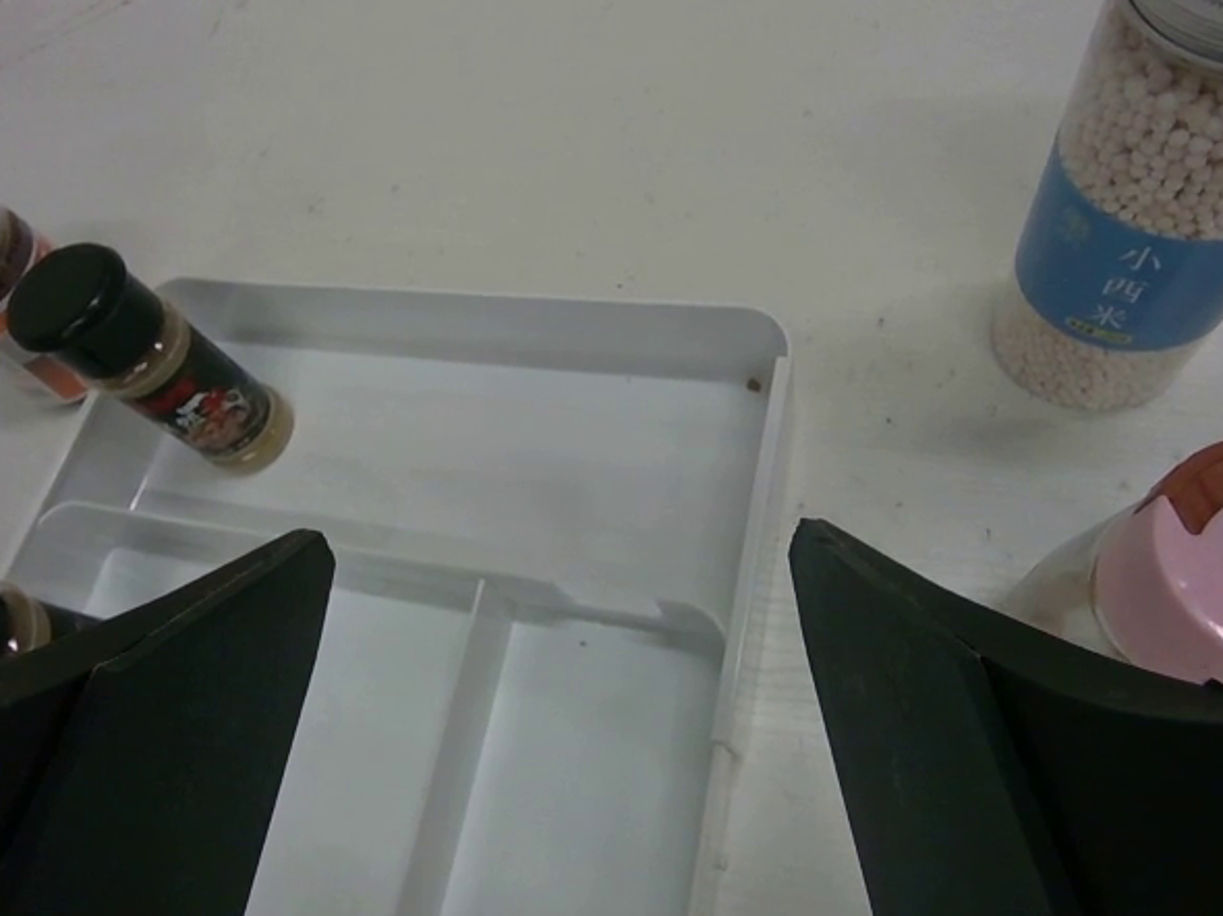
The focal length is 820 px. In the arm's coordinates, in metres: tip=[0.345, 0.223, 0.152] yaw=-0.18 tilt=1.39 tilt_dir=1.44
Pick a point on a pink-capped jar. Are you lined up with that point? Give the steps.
Pink-capped jar: at (1147, 591)
Where the gripper would land if it went straight down: (675, 690)
Error right in the image ≈ 0.104 m
Error up in the image ≈ -0.008 m, ignoring height (the point only appears above the landing spot because of the viewpoint)
Image right, in the arm's axes = (cos(yaw), sin(yaw)) = (cos(-0.18), sin(-0.18)) = (0.984, -0.179)
Image up, in the arm's axes = (-sin(yaw), cos(yaw)) = (0.179, 0.984)
Move = error right · image right + error up · image up = 0.104 · (0.984, -0.179) + (-0.008) · (0.179, 0.984) = (0.101, -0.026) m
Goal = tip + move = (0.345, 0.223) + (0.101, -0.026) = (0.446, 0.197) m
Distance to move = √(0.101² + (-0.026)²) = 0.104 m
Lined up (within 0.02 m)? 0.104 ≥ 0.02, so no
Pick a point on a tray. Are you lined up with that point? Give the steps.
Tray: at (533, 481)
Where the gripper would land if it went straight down: (675, 690)
Error right in the image ≈ -0.049 m
Error up in the image ≈ 0.079 m
Image right, in the arm's axes = (cos(yaw), sin(yaw)) = (cos(-0.18), sin(-0.18)) = (0.984, -0.179)
Image up, in the arm's axes = (-sin(yaw), cos(yaw)) = (0.179, 0.984)
Move = error right · image right + error up · image up = -0.049 · (0.984, -0.179) + 0.079 · (0.179, 0.984) = (-0.034, 0.087) m
Goal = tip + move = (0.345, 0.223) + (-0.034, 0.087) = (0.311, 0.310) m
Distance to move = √((-0.034)² + 0.087²) = 0.093 m
Lined up (within 0.02 m)? 0.093 ≥ 0.02, so no
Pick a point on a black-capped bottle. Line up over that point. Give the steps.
Black-capped bottle: at (81, 311)
Where the gripper would land if it went straight down: (675, 690)
Error right in the image ≈ -0.158 m
Error up in the image ≈ 0.099 m
Image right, in the arm's axes = (cos(yaw), sin(yaw)) = (cos(-0.18), sin(-0.18)) = (0.984, -0.179)
Image up, in the arm's axes = (-sin(yaw), cos(yaw)) = (0.179, 0.984)
Move = error right · image right + error up · image up = -0.158 · (0.984, -0.179) + 0.099 · (0.179, 0.984) = (-0.138, 0.126) m
Goal = tip + move = (0.345, 0.223) + (-0.138, 0.126) = (0.207, 0.349) m
Distance to move = √((-0.138)² + 0.126²) = 0.187 m
Lined up before the move (within 0.02 m)? 0.187 ≥ 0.02, so no
